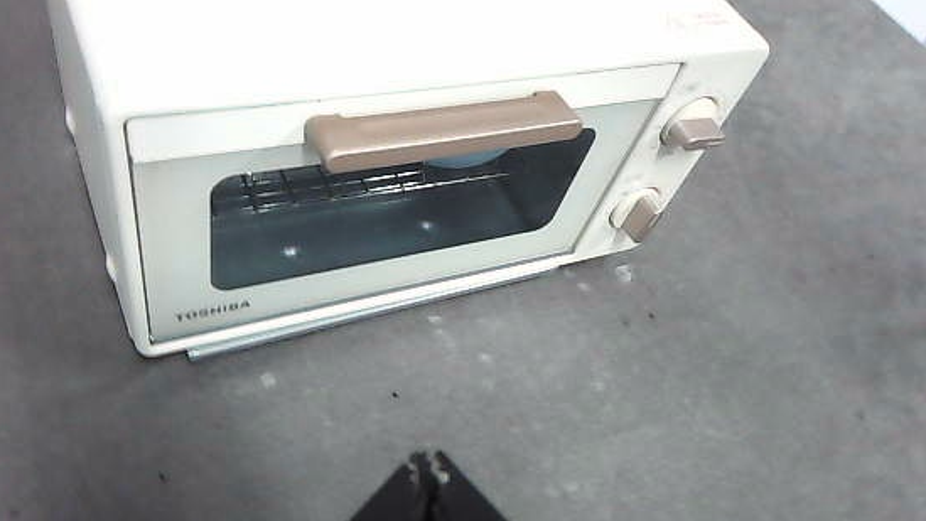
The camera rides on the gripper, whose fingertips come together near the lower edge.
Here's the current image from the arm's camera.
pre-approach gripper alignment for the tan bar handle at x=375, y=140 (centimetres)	2 to the left; 3 up
